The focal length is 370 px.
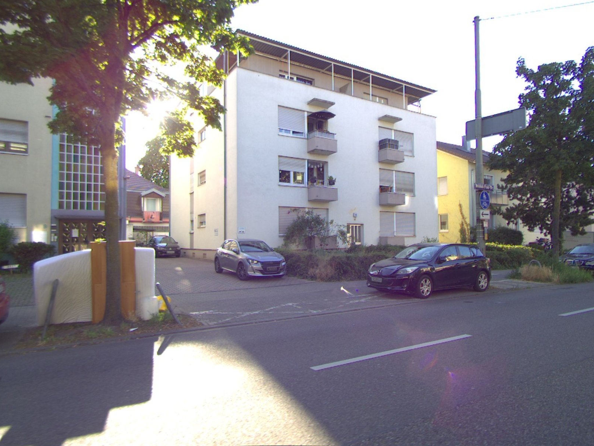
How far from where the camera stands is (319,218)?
2064 cm

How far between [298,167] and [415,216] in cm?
1046

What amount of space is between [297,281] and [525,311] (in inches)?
268

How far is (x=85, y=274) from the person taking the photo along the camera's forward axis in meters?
6.66

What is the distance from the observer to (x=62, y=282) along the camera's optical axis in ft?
21.2

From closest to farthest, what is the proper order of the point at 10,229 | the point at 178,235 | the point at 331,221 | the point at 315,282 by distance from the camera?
the point at 315,282
the point at 10,229
the point at 331,221
the point at 178,235

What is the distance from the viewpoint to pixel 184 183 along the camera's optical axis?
27.7 meters

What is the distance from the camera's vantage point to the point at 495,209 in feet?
91.2

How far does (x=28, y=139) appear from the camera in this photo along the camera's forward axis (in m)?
14.1

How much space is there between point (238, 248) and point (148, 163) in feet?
146

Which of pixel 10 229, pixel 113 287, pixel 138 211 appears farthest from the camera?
pixel 138 211

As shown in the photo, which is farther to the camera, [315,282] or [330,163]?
[330,163]

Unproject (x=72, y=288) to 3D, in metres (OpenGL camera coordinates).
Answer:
(-4.18, -1.17, -6.66)

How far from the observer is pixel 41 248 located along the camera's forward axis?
13585 mm

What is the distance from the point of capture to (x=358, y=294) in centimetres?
1018

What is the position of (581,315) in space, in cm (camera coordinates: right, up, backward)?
(536, -168, -705)

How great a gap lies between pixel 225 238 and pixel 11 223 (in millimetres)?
9837

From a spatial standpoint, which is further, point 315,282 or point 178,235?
point 178,235

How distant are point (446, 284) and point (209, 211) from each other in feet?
51.7

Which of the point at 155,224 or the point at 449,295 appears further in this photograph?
the point at 155,224

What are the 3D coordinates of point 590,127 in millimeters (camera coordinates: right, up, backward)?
(10963, 3439, -14048)

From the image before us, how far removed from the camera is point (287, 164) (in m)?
21.3

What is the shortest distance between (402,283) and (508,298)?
2.61 metres
